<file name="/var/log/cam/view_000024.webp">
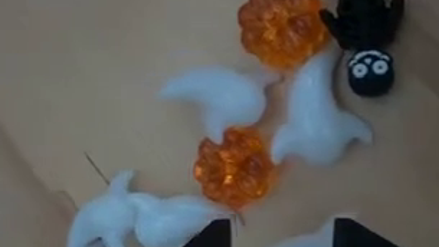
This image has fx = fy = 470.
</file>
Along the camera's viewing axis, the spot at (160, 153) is 15.1 centimeters out.
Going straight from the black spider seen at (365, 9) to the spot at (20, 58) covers 12.3 centimeters.
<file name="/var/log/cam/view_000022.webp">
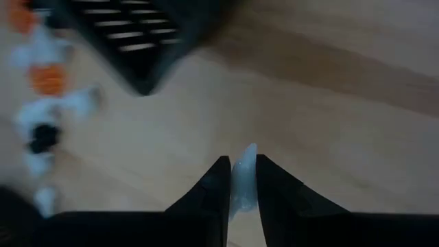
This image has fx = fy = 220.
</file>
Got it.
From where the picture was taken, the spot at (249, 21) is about 11.2 centimeters away.
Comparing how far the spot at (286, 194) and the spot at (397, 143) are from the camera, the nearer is the spot at (286, 194).
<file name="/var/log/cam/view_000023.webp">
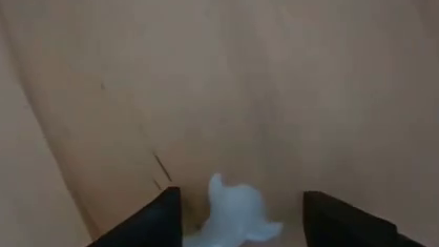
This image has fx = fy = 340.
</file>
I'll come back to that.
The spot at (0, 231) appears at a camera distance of 10.9 centimeters.
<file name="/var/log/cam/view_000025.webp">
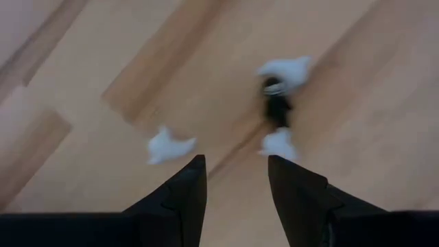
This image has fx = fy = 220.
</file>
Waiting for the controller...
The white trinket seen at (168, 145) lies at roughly 15.2 centimeters from the camera.
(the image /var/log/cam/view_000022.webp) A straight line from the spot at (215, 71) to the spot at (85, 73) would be 10.0 centimeters long.
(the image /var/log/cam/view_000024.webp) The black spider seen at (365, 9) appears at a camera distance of 11.7 centimeters.
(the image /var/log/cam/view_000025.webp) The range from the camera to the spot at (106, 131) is 15.7 centimeters.
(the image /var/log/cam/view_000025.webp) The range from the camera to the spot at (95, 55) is 14.8 centimeters.
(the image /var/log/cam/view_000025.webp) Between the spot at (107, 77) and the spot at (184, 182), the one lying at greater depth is the spot at (107, 77).
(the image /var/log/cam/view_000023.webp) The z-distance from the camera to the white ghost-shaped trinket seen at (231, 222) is 10.7 centimeters.
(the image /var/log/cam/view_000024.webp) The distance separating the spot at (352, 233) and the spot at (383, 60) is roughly 4.5 centimeters.
